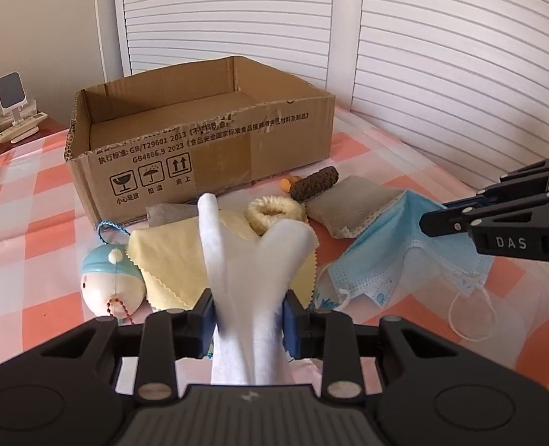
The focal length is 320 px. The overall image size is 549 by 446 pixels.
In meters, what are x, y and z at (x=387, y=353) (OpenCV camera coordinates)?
(0.032, 0.036, 0.082)

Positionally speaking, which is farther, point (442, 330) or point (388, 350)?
point (442, 330)

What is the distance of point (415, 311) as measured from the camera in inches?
8.18

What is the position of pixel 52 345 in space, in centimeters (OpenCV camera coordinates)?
(-5.9, 3.3, 6.6)

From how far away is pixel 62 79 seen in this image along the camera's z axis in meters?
0.771

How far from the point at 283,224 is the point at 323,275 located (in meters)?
0.075

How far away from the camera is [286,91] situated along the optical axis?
375 mm

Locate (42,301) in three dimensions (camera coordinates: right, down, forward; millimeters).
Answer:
(-177, 62, 196)

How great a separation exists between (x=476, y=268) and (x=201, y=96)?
0.443 meters

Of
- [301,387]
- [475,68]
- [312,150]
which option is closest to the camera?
[301,387]

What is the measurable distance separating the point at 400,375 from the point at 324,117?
0.278 metres

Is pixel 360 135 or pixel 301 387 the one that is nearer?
pixel 301 387

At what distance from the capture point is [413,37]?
390 millimetres

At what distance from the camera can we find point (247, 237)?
23.1 cm

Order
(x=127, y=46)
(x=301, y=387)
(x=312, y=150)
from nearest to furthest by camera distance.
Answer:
(x=301, y=387) → (x=312, y=150) → (x=127, y=46)

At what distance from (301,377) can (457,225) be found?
13.7cm

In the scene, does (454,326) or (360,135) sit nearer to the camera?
(454,326)

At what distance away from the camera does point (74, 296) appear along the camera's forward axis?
20.4cm

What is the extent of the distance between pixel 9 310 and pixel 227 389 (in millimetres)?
235

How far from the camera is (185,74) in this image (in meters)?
0.439

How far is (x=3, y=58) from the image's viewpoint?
0.571 metres

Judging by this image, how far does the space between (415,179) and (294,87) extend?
0.174m

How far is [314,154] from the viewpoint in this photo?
0.332 metres
